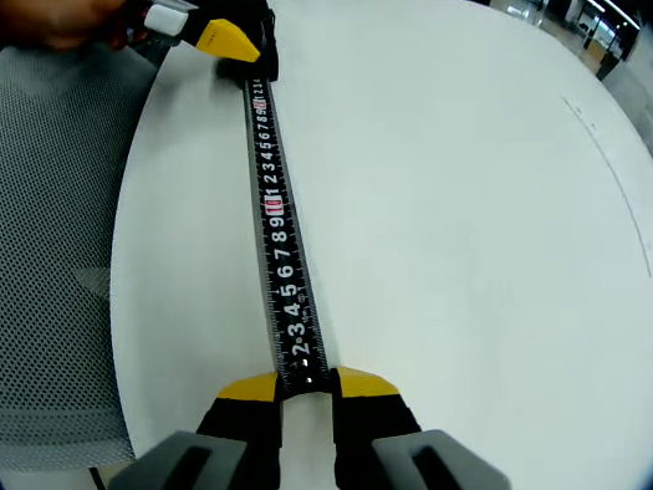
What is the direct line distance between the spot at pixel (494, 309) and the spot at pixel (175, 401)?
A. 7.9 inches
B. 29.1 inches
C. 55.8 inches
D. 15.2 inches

A. 7.9 inches

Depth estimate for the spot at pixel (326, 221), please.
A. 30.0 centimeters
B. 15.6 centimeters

B. 15.6 centimeters

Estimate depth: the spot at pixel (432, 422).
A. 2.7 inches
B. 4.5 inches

B. 4.5 inches

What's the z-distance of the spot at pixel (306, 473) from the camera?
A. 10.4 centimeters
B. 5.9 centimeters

A. 10.4 centimeters

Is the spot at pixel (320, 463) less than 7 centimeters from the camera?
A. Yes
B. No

B. No

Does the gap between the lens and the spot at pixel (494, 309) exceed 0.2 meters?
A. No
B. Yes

A. No

